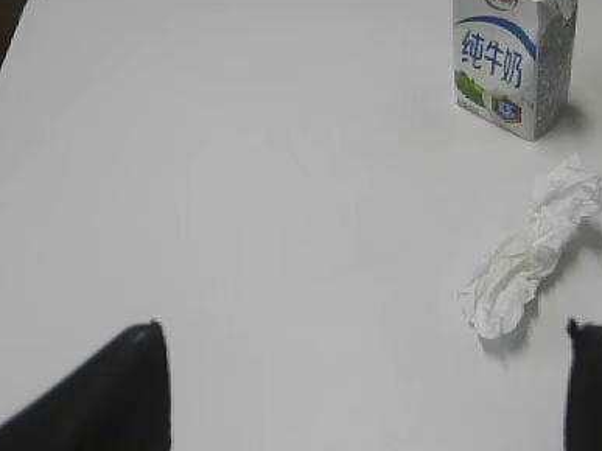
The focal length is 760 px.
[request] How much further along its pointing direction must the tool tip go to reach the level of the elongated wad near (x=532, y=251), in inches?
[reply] 9.8
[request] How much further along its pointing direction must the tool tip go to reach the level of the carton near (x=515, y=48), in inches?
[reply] 12.7
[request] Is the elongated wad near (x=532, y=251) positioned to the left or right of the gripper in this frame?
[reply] right
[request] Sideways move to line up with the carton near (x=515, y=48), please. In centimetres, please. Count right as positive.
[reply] +8.9
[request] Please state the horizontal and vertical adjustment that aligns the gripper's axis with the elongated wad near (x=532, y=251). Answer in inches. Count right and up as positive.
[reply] [+3.5, -4.0]
